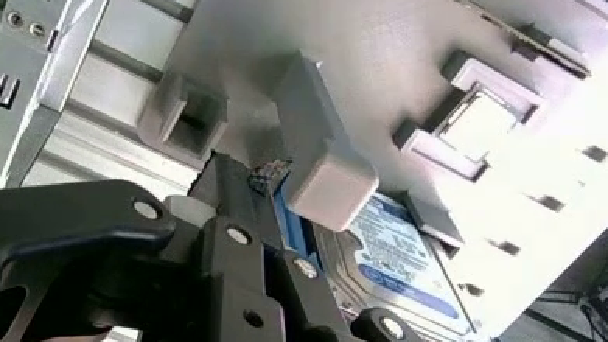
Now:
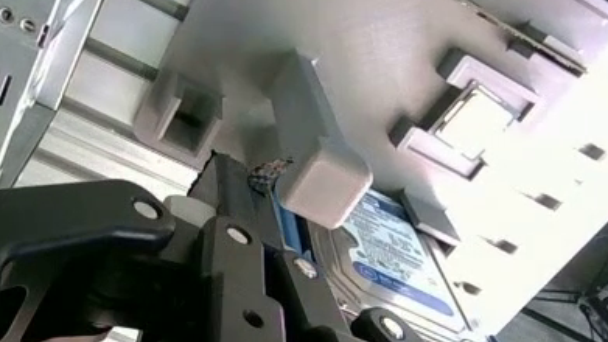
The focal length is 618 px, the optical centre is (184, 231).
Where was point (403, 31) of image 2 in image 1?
[407, 34]
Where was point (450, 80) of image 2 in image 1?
[454, 82]
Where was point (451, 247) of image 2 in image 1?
[455, 249]
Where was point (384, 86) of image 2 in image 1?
[388, 88]
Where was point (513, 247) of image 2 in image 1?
[516, 249]
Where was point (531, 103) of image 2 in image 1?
[534, 105]
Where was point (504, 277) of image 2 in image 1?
[507, 279]
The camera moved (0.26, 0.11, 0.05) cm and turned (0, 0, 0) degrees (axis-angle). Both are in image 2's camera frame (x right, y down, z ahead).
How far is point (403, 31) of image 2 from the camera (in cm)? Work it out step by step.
In image 1: (407, 34)
Lens distortion: small
Without the rotation = (407, 34) rotated by (0, 0, 0) degrees = (407, 34)
Shift in x = 407 − 403 = 4 px, too small to triangulate
Depth by eye ≈ 34.0 cm
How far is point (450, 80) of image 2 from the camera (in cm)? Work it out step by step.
In image 1: (454, 82)
Lens distortion: small
Without the rotation = (454, 82) rotated by (0, 0, 0) degrees = (454, 82)
Shift in x = 454 − 450 = 4 px, too small to triangulate
Depth by eye ≈ 34.2 cm
